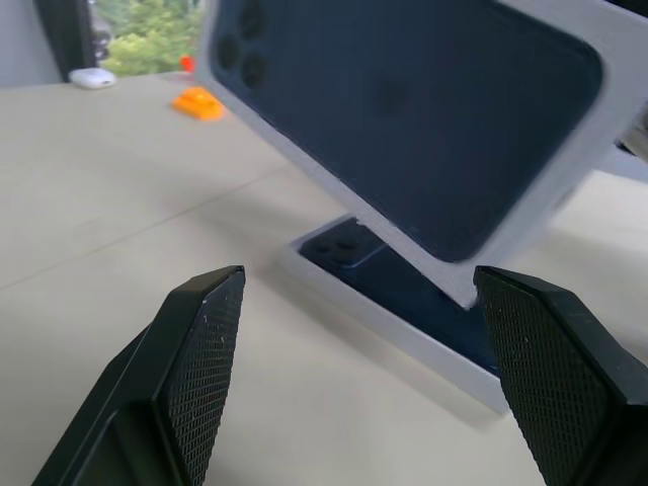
Say the depth of the surface at <196, 455>. Use centimetres. Tell me briefly. Maybe 6.9 cm.
Could you check which is nearer to the camera, the surface at <536, 386> or the surface at <410, 387>? Answer in a sentence. That would be the surface at <536, 386>.
Seen from the camera, which is farther off, the surface at <296, 317> or the surface at <623, 355>? Tell me briefly. The surface at <296, 317>.
